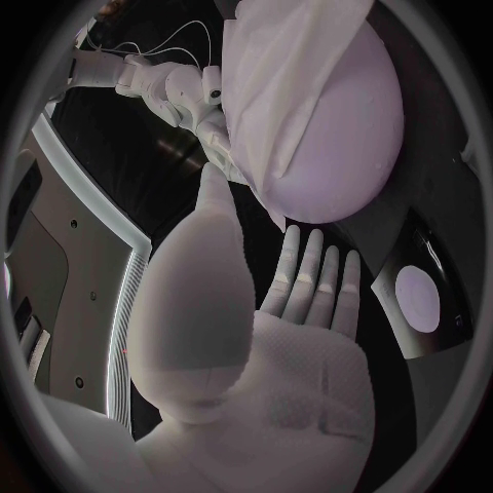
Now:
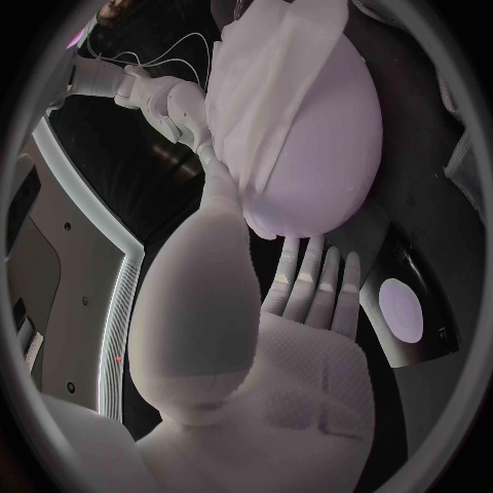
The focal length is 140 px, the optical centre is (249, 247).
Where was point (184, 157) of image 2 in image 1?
[189, 150]
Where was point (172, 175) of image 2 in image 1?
[177, 168]
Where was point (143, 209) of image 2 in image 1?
[149, 203]
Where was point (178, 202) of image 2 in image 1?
[184, 195]
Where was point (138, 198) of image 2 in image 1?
[144, 193]
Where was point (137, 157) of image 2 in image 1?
[141, 152]
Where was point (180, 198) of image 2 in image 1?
[186, 191]
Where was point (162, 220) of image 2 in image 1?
[169, 213]
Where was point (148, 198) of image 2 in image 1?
[154, 192]
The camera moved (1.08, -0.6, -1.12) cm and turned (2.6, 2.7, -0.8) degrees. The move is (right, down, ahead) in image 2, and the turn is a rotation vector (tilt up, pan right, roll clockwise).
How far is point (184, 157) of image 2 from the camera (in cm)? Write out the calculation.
Same point in image 1: (189, 150)
Lens distortion: too large to triangulate
Depth ≈ 93.9 cm
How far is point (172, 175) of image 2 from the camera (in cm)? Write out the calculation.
Same point in image 1: (177, 168)
Lens distortion: too large to triangulate
Depth ≈ 98.5 cm
